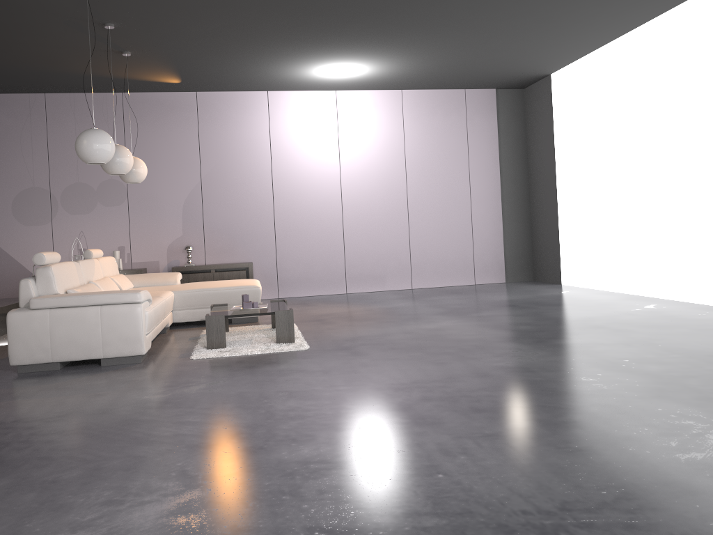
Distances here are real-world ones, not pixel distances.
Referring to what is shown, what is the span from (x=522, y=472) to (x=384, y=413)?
92cm

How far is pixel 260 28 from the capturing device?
6.24 m

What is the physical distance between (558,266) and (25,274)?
7.39 metres

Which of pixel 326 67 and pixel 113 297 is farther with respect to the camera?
pixel 326 67

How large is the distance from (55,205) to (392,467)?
7533 millimetres

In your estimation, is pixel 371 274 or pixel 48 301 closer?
pixel 48 301

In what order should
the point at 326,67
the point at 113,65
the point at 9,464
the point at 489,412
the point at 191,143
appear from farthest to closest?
1. the point at 191,143
2. the point at 326,67
3. the point at 113,65
4. the point at 489,412
5. the point at 9,464

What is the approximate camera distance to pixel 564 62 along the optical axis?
8.17 metres

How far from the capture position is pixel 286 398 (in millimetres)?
3337

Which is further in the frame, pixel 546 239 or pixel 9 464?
pixel 546 239

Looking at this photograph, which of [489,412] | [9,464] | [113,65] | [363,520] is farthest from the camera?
[113,65]

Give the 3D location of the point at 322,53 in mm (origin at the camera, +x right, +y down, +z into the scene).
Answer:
(-404, -2144, 7229)

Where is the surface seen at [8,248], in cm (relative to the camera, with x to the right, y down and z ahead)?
(-468, 15, 828)

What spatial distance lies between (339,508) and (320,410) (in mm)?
1118

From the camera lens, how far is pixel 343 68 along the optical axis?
791cm

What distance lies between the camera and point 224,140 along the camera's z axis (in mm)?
8798

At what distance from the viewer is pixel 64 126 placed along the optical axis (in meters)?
8.41

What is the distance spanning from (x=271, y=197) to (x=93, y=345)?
4685mm

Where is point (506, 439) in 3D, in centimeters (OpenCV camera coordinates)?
(61, 83, 251)

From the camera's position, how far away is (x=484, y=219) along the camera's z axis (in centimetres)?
948

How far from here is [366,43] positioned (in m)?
6.92

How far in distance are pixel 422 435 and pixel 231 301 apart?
412 cm

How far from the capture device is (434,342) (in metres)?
4.79
